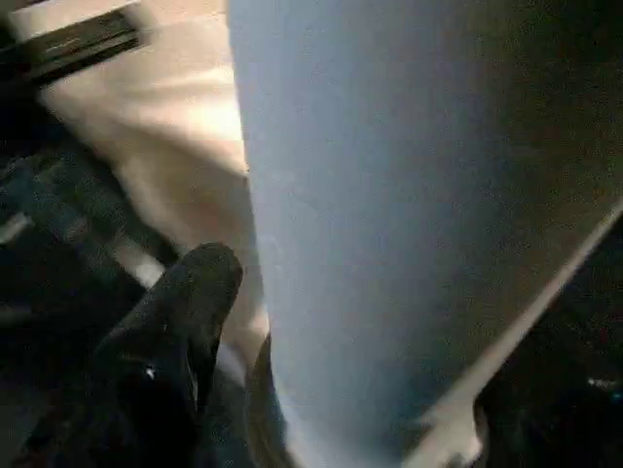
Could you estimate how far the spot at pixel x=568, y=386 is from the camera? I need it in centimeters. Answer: About 6.4 centimeters.
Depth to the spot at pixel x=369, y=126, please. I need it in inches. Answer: About 1.6 inches.
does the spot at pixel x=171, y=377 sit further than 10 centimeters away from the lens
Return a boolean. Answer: False
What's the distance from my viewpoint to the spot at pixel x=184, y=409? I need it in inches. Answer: About 2.8 inches.
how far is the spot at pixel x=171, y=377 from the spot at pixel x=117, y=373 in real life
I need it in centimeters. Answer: About 0.9 centimeters.
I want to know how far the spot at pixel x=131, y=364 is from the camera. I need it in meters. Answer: About 0.066 meters.
